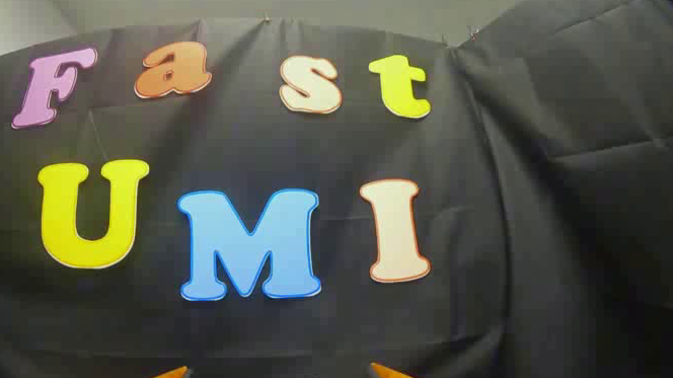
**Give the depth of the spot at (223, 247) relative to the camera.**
about 748 mm

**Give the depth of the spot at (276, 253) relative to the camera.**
about 779 mm

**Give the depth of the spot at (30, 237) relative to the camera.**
about 601 mm

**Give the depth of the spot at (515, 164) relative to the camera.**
about 914 mm

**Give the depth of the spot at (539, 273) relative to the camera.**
about 739 mm

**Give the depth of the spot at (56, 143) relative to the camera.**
about 695 mm

